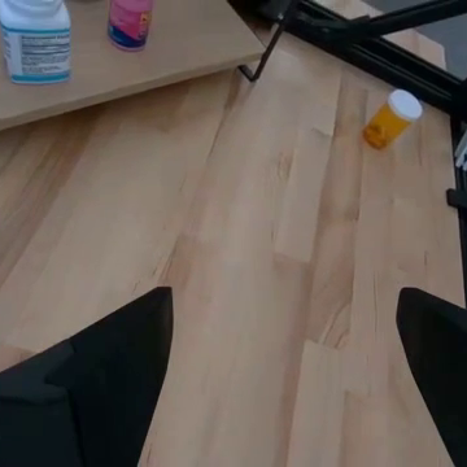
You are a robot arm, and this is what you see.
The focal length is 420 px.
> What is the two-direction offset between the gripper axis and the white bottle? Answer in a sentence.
Pointing the fingers straight at the white bottle calls for a shift of 17.2 cm left and 9.9 cm up.
